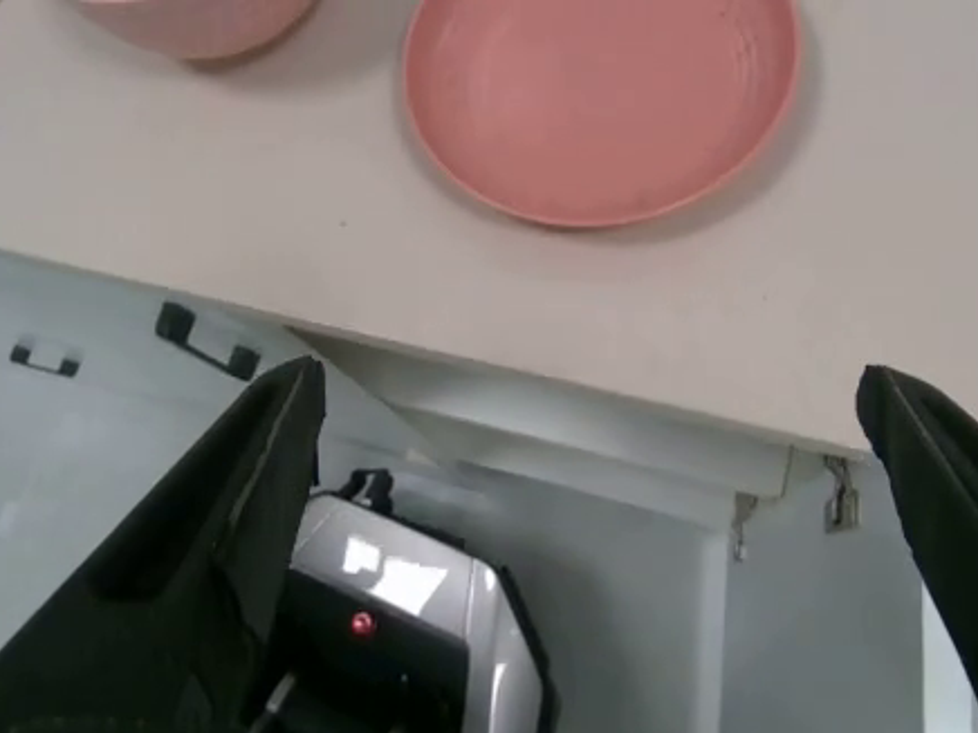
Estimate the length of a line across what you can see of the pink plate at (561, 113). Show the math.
Physical size ~ 16.6 cm
Edges: (411, 113), (783, 113)
Size in pixels = 783 - 411 = 372 px
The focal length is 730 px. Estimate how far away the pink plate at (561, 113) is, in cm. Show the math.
Depth = focal length * physical size / size in pixels = 730 * 16.6 / 372 = 32.6 cm
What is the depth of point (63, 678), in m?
0.064
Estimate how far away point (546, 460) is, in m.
0.963
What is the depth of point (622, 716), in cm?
99.0
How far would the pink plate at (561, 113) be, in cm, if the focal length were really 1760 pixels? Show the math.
Depth = focal length * physical size / size in pixels = 1760 * 16.6 / 372 = 78.5 cm
